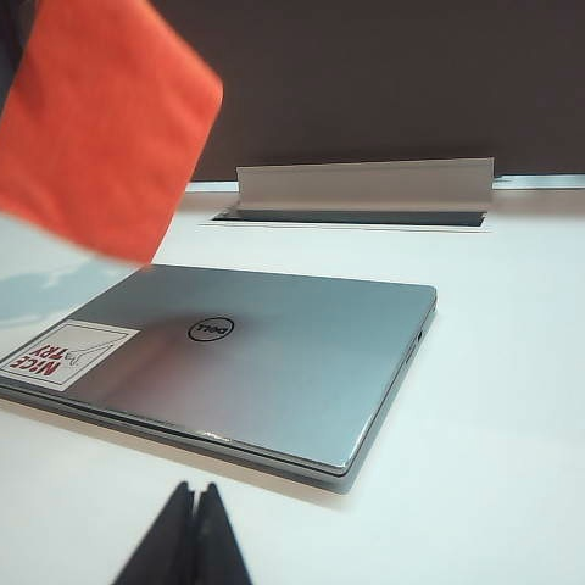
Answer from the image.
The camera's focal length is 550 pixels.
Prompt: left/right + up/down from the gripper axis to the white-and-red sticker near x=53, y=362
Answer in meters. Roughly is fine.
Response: In the gripper frame, pointing the fingers straight at the white-and-red sticker near x=53, y=362 calls for a shift of 0.16 m left and 0.21 m down.

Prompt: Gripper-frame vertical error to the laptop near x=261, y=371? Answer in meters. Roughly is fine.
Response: The up/down move of the end effector in its own frame that lines it up with the laptop near x=261, y=371 is 0.18 m down.

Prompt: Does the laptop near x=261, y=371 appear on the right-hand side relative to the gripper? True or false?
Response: True

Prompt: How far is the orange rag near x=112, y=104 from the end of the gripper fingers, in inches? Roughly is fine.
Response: Measured at the fingertips, my distance to the orange rag near x=112, y=104 is 16 in.

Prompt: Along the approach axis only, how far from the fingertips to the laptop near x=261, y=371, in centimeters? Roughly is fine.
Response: For the fingertips to be even with the laptop near x=261, y=371, the arm must advance 25 cm.

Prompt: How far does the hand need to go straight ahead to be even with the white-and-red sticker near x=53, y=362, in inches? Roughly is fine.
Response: The gripper's remaining advance to be level with the white-and-red sticker near x=53, y=362 is 12 in.

